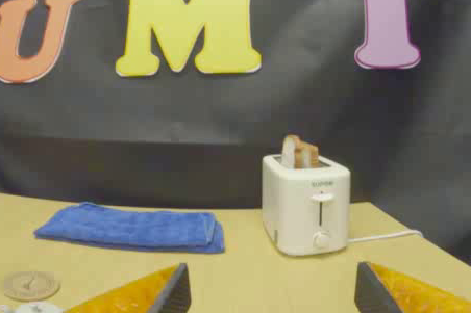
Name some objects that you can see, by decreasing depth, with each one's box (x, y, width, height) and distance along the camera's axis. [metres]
blue towel: [34, 203, 190, 51]; 0.551 m
white toaster: [262, 155, 88, 101]; 0.513 m
round wooden coaster: [2, 270, 58, 32]; 0.330 m

